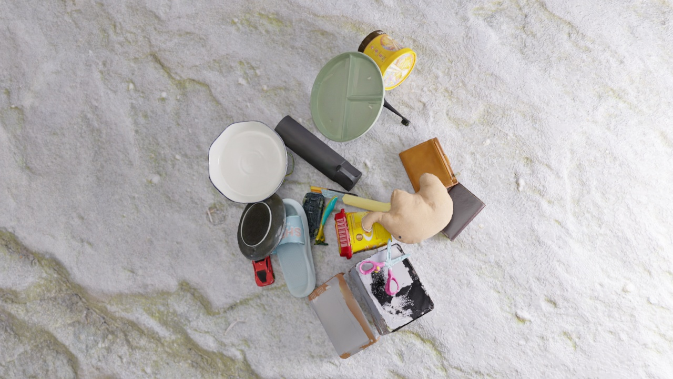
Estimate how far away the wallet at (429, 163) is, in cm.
119.4
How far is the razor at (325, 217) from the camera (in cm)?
119.9
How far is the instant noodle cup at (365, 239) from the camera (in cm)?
116.1
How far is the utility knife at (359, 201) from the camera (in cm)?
120.3
